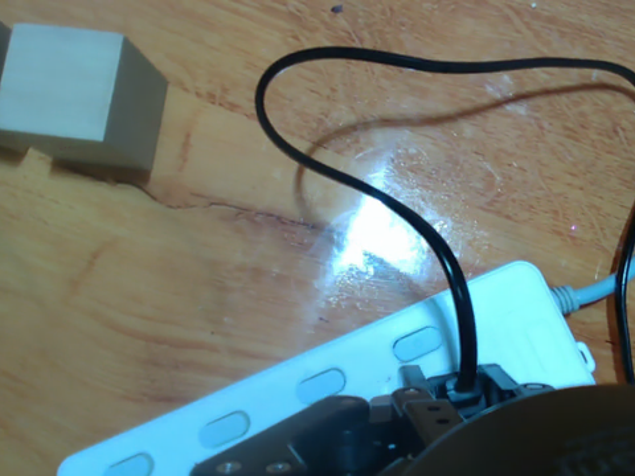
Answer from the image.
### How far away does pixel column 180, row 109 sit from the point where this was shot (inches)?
12.0 in

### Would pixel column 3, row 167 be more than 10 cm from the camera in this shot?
Yes

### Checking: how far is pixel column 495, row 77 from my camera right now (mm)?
287 mm

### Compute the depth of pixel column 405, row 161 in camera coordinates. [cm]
28.6 cm

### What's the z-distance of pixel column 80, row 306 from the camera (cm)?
29.6 cm

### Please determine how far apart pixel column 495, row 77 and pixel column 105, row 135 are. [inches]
7.1 in

